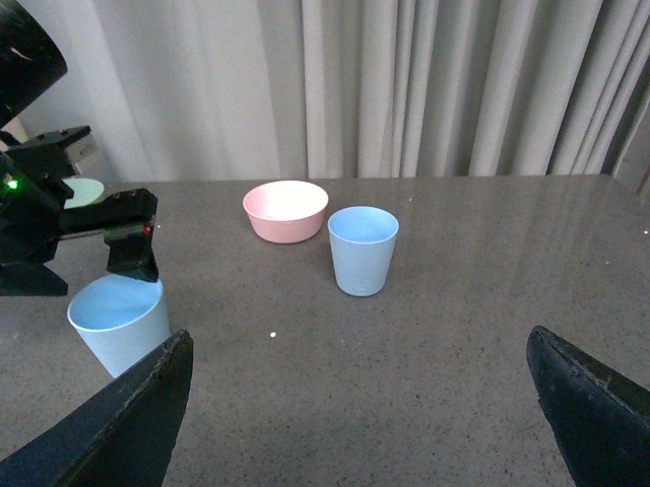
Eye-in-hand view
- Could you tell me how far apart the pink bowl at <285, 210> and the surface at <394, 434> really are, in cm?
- ~38.7 cm
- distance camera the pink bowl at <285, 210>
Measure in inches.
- It's roughly 24.8 in from the lens.
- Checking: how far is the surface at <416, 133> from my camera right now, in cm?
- I'd say 68.0 cm.
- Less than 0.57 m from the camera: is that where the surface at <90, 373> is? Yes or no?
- yes
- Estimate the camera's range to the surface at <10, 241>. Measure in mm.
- Roughly 244 mm.
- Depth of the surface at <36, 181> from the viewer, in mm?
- Looks like 271 mm.
